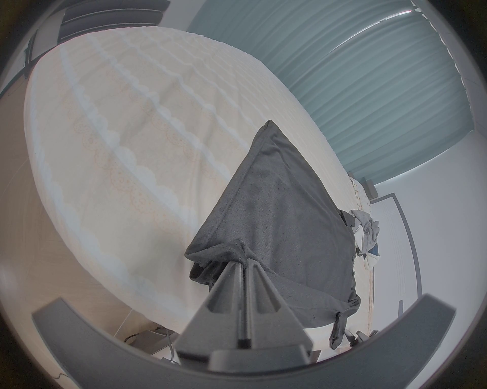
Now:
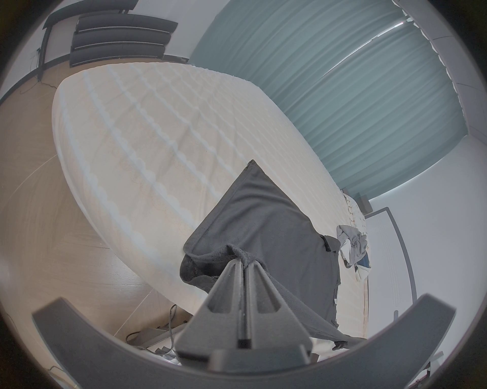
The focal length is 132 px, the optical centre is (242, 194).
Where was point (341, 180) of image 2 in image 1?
[347, 163]
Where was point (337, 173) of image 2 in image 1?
[343, 155]
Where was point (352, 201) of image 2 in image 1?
[358, 185]
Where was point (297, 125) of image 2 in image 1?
[302, 103]
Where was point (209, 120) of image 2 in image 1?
[206, 77]
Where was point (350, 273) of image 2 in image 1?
[360, 260]
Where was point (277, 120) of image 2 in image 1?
[283, 93]
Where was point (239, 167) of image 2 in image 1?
[247, 133]
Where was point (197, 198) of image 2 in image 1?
[186, 171]
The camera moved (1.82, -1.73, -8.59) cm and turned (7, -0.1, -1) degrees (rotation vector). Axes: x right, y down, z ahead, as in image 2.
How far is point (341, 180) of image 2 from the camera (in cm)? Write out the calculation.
Match in image 1: (347, 163)
Lens distortion: too large to triangulate
Depth by eye ≈ 150.8 cm
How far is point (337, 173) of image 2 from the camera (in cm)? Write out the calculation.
Match in image 1: (343, 155)
Lens distortion: too large to triangulate
Depth by eye ≈ 148.3 cm
